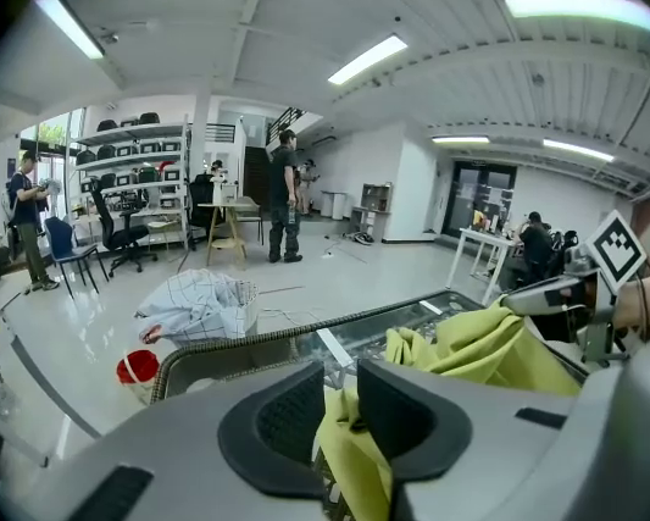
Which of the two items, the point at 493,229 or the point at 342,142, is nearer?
the point at 493,229

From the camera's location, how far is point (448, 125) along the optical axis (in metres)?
2.86

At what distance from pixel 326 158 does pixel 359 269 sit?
4.54 metres

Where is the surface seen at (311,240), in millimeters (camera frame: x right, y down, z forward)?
(-255, -370, 3456)

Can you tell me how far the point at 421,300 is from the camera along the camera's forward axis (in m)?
0.36

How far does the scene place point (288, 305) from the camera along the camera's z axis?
4.687 ft

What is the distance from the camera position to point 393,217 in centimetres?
379.0

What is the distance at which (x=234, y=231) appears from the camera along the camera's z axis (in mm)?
1851

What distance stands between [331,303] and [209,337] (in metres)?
1.07

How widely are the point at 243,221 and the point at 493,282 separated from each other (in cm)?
338.8

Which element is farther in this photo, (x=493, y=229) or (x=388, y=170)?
(x=388, y=170)

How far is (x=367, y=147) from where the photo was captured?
401.2cm

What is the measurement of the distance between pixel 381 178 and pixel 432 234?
7.681ft

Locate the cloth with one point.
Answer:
[362,469]

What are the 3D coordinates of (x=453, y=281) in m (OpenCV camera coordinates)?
(1.805, 0.274, 2.230)

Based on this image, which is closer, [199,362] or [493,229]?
[199,362]

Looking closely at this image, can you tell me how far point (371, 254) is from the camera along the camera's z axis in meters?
3.04

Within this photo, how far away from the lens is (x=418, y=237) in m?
4.49
